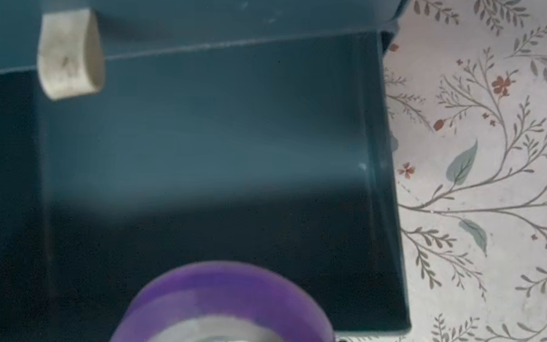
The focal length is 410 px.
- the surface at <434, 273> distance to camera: 28.2 centimeters
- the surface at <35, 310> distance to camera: 22.0 centimeters
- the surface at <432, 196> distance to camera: 28.2 centimeters
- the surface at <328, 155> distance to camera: 21.1 centimeters
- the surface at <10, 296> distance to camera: 21.0 centimeters
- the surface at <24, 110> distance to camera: 22.1 centimeters
